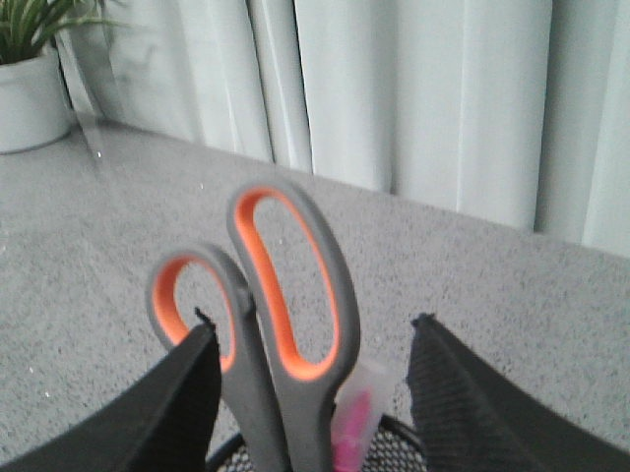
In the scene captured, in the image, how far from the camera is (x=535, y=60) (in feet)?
1.30

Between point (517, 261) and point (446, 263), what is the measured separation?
5.7 cm

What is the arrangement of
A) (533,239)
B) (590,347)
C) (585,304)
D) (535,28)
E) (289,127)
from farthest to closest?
(289,127), (533,239), (535,28), (585,304), (590,347)

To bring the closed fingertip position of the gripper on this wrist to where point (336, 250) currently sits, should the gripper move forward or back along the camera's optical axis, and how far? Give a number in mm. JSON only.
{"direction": "forward", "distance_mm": 33}

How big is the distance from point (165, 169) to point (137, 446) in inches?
24.52

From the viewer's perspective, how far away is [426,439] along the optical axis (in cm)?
10.4

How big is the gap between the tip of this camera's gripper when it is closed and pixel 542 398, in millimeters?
218

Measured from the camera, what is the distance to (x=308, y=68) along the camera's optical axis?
21.01 inches

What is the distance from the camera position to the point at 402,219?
0.48 meters

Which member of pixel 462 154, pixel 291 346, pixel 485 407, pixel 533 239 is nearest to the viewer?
pixel 485 407

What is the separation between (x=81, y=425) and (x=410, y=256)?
1.201ft

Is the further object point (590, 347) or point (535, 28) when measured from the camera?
point (535, 28)

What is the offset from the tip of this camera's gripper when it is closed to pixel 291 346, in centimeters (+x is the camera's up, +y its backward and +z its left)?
(-0.5, -3.1, 0.9)

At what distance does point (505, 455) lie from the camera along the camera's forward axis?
0.210 feet

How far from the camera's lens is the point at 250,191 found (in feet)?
0.47

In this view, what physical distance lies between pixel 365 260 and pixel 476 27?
0.696 ft

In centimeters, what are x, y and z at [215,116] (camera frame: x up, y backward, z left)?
(15.6, -68.8, 14.8)

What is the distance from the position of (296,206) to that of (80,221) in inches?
18.33

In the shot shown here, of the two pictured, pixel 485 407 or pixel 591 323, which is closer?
pixel 485 407

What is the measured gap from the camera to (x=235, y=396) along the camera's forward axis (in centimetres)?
15.3

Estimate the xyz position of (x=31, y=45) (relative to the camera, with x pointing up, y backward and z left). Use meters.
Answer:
(0.280, -0.754, 0.445)

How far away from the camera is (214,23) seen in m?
0.59

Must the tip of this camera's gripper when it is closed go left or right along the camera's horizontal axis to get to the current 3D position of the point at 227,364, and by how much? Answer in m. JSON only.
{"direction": "left", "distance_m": 0.030}

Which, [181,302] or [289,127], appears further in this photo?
[289,127]

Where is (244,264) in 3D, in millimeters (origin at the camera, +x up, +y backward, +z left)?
(-12, -150, 23)

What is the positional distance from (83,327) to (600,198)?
1.391 feet

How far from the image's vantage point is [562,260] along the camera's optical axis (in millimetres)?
396
